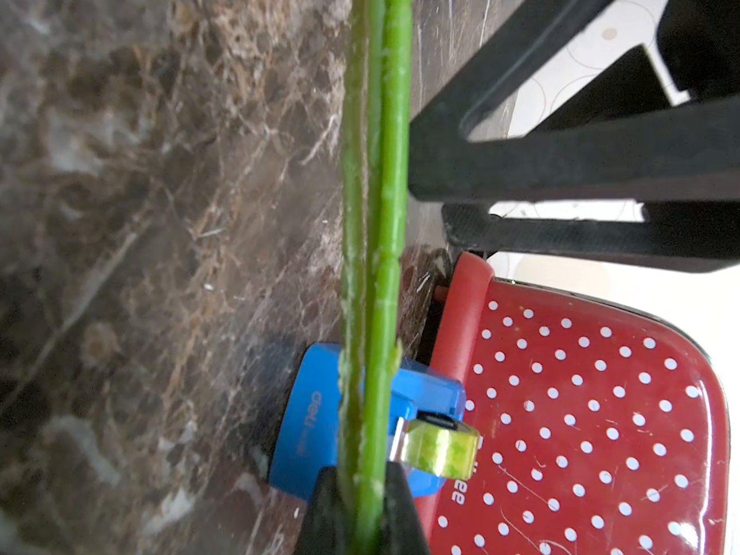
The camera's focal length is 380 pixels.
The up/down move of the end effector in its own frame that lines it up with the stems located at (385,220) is 6.2 cm up.
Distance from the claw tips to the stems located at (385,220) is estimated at 6.3 cm.
